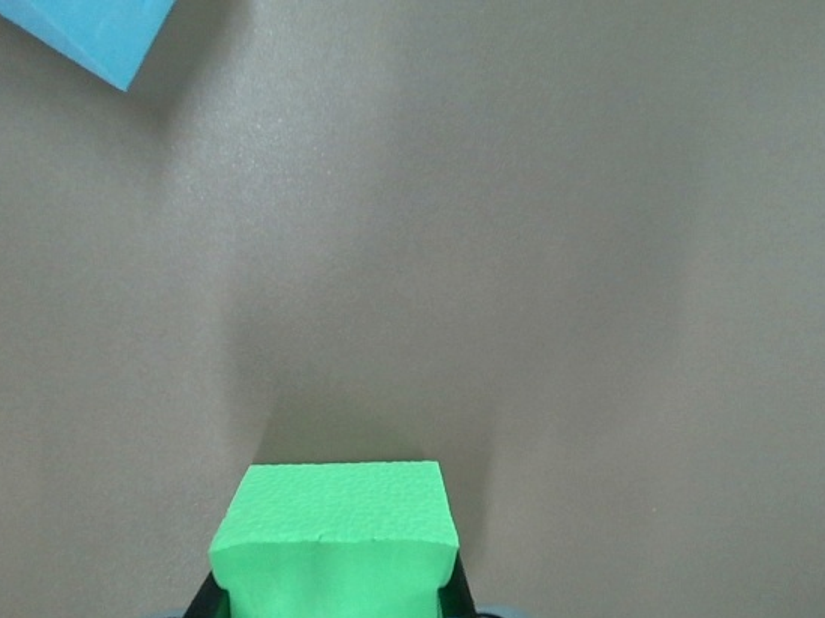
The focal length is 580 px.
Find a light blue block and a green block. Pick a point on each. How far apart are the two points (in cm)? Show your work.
Light blue block: pixel (105, 36), depth ≈ 15.2 cm
Green block: pixel (332, 555), depth ≈ 12.5 cm
Offset in the image plane ≈ 14.2 cm
Depth offset = 15.2 − 12.5 = 2.7 cm
Distance = √(offset in the image plane² + depth offset²) = √(14.2² + 2.7²) = 14.5 cm
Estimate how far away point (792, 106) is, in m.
0.18
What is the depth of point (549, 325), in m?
0.19
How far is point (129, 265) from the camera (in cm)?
18.1
